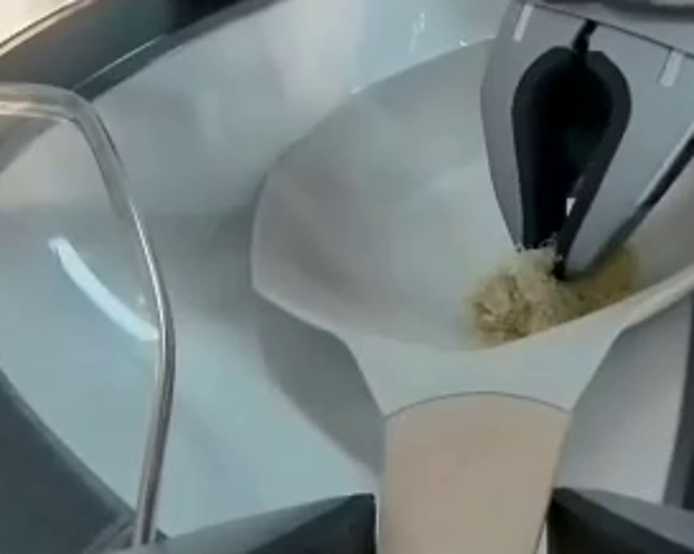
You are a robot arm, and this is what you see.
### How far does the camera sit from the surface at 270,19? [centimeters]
23.3

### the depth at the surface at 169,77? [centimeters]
20.3

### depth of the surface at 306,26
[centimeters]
25.3

